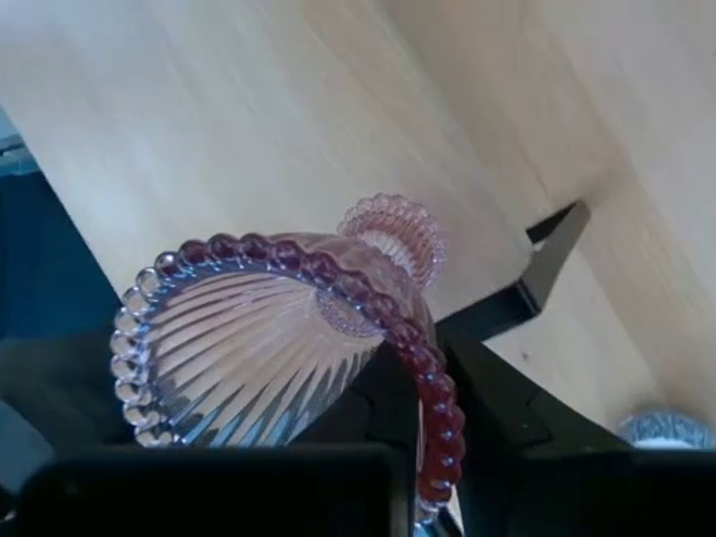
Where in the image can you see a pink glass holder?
(285,343)

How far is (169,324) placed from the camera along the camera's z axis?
11.3cm

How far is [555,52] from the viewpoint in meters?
0.261

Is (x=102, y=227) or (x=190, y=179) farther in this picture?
(x=102, y=227)

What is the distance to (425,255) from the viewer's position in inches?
5.69

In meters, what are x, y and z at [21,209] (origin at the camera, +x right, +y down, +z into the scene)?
(-0.714, -0.125, 1.066)

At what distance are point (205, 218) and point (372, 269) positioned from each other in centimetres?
14.0

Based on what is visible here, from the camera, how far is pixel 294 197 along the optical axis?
0.190 metres

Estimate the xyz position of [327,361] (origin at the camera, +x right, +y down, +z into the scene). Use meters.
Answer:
(-0.008, 0.024, 0.126)

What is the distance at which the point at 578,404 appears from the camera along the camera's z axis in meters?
0.307

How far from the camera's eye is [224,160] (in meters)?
0.203

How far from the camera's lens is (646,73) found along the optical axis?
24.3 centimetres

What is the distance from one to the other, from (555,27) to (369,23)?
0.154 m

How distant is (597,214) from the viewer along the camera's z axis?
0.894 ft

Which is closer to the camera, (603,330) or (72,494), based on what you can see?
(72,494)

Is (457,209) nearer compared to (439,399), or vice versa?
(439,399)

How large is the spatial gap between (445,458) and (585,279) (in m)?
0.241

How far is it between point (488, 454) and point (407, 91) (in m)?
0.124
